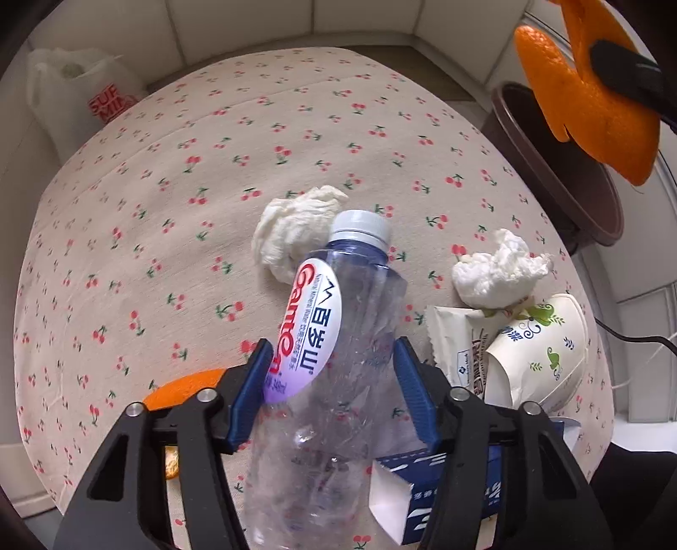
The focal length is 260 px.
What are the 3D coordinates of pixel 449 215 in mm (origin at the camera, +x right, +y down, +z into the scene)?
(85, -47, 174)

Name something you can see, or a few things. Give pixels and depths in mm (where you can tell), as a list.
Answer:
- printed paper cup (542, 351): 101 mm
- crumpled clear plastic water bottle (334, 368)

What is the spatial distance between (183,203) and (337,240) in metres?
0.125

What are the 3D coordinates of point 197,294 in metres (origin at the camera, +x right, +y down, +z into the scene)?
(-0.084, 0.009, 0.146)

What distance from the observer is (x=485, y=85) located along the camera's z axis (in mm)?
512

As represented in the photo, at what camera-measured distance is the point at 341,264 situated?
0.103 metres

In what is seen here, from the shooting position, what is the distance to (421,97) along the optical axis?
214 mm

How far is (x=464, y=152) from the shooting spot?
19.5 cm

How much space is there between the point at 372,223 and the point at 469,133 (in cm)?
19.2

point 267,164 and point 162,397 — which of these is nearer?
point 162,397

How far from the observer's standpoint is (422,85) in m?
0.603

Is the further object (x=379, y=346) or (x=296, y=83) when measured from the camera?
(x=296, y=83)

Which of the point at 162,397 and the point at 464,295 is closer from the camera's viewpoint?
the point at 162,397

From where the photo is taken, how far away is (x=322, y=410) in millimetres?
94

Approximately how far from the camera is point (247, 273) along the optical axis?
152mm

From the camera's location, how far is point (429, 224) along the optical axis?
0.170 m

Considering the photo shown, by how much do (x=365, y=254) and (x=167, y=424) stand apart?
0.101 metres

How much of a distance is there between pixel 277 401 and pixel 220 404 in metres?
0.029
